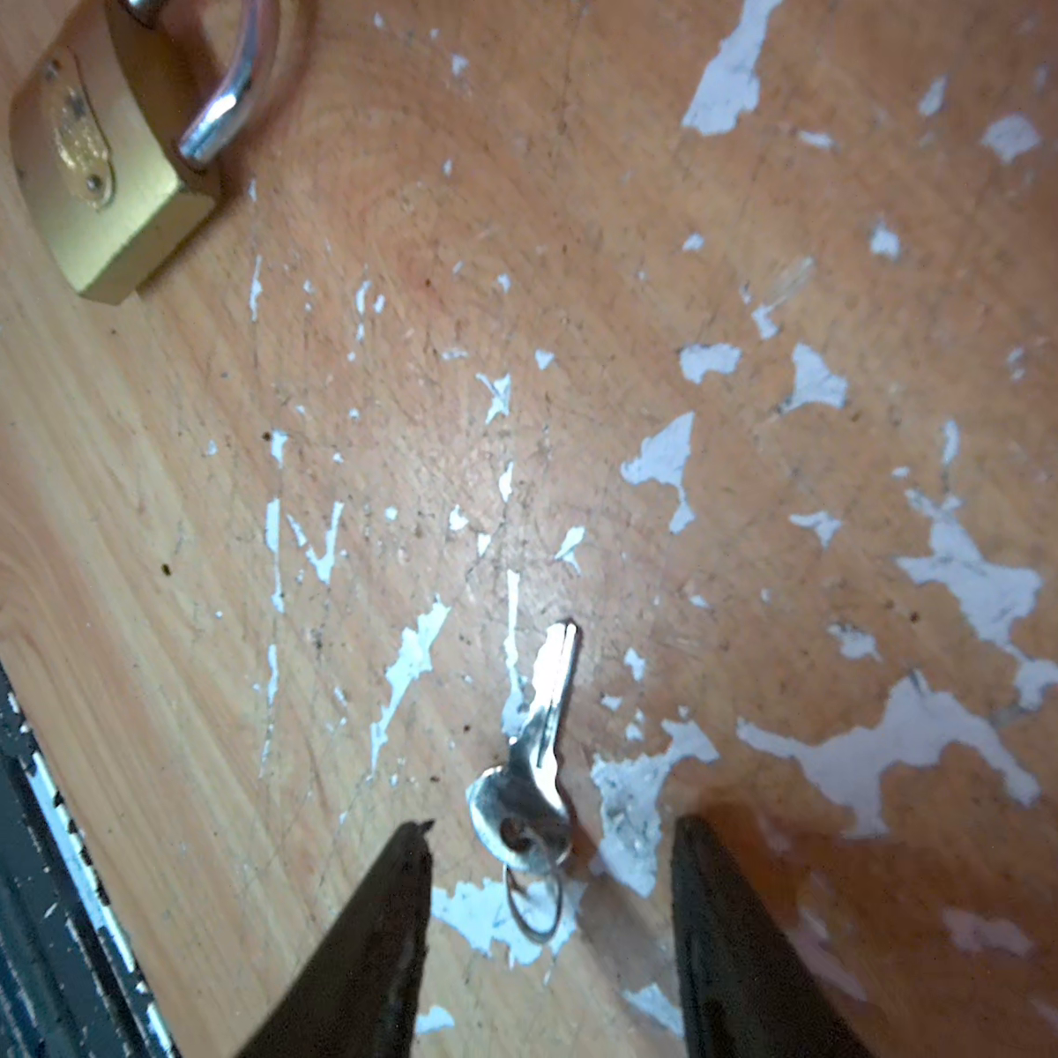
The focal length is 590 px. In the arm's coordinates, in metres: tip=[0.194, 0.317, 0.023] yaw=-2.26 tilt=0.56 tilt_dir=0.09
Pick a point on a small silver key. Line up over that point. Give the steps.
Small silver key: pixel (541, 733)
Going straight down, the gripper lands at: (570, 811)
Gap right in the image ≈ -0.005 m
Gap up in the image ≈ 0.013 m
Image right, in the arm's axes = (cos(yaw), sin(yaw)) = (cos(-2.26), sin(-2.26)) = (-0.636, -0.772)
Image up, in the arm's axes = (-sin(yaw), cos(yaw)) = (0.772, -0.636)
Move = gap right × image right + gap up × image up = -0.005 × (-0.636, -0.772) + 0.013 × (0.772, -0.636) = (0.013, -0.004) m
Target = tip + move = (0.194, 0.317) + (0.013, -0.004) = (0.207, 0.313) m
Length of the move = √(0.013² + (-0.004)²) = 0.014 m
Lined up already (within 0.02 m)? 0.014 < 0.02, so yes
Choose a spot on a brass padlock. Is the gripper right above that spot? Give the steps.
Brass padlock: pixel (109, 175)
Going straight down, the gripper lands at: (570, 811)
Gap right in the image ≈ -0.094 m
Gap up in the image ≈ 0.113 m
Image right, in the arm's axes = (cos(yaw), sin(yaw)) = (cos(-2.26), sin(-2.26)) = (-0.636, -0.772)
Image up, in the arm's axes = (-sin(yaw), cos(yaw)) = (0.772, -0.636)
Move = gap right × image right + gap up × image up = -0.094 × (-0.636, -0.772) + 0.113 × (0.772, -0.636) = (0.147, 0.001) m
Target = tip + move = (0.194, 0.317) + (0.147, 0.001) = (0.341, 0.318) m
Length of the move = √(0.147² + 0.001²) = 0.147 m
Lined up (within 0.02 m)? 0.147 ≥ 0.02, so no
